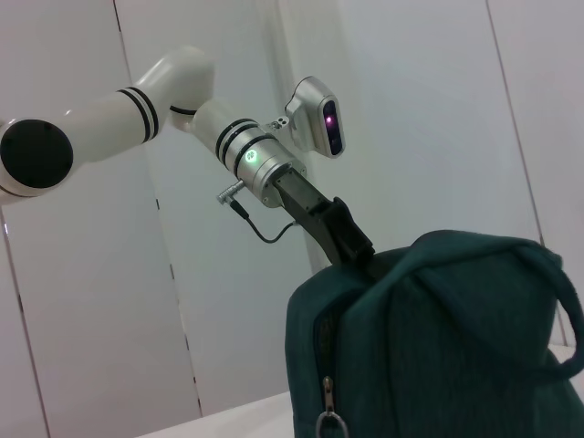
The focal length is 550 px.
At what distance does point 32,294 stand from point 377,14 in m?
1.05

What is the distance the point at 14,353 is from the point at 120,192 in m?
0.46

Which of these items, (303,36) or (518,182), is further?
(303,36)

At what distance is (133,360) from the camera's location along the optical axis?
141.0 centimetres

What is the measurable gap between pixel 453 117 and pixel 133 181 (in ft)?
3.03

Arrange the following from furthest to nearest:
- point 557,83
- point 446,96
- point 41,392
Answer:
point 41,392 > point 446,96 > point 557,83

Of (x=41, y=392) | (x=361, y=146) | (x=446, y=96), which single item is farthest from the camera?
(x=41, y=392)

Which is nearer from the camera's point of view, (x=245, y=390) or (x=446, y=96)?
(x=446, y=96)

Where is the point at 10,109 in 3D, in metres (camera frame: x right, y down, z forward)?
(-0.715, -0.277, 1.386)

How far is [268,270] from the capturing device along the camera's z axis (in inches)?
57.15

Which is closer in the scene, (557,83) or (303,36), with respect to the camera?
(557,83)

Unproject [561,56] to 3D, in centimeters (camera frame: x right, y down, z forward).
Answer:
(28.0, -17.5, 59.3)

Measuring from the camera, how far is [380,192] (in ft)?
3.33

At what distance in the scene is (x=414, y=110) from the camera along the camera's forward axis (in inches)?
33.83

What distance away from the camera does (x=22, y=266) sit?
4.493 ft

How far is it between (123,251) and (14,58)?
0.55 meters

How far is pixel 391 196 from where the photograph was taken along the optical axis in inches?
38.43

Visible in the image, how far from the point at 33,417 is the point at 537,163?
1274 mm

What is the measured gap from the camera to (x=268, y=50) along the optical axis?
1.45 meters

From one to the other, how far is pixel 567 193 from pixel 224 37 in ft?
3.53

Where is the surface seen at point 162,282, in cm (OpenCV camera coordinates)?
(-35.0, 16.0, 143.4)

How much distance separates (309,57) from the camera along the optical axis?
1202mm

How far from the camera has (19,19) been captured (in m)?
1.41
